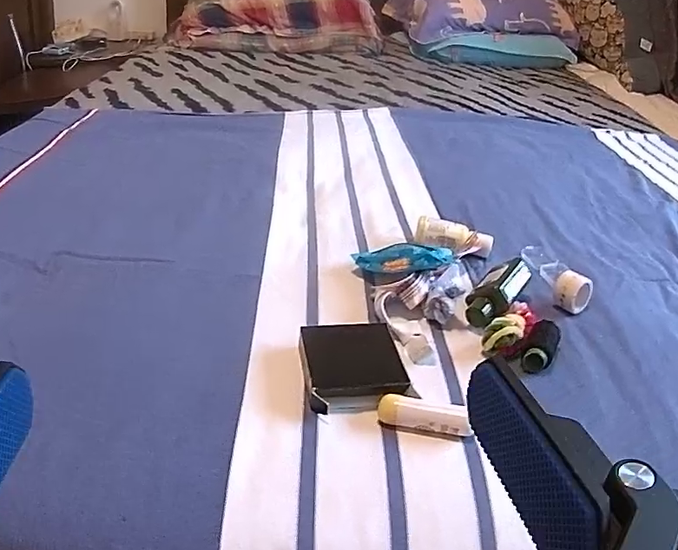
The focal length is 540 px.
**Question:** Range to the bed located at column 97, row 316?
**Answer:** 43 centimeters

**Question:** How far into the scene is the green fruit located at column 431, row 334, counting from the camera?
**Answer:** can't see any green fruit

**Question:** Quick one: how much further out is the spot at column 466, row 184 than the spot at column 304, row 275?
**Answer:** 21 centimeters

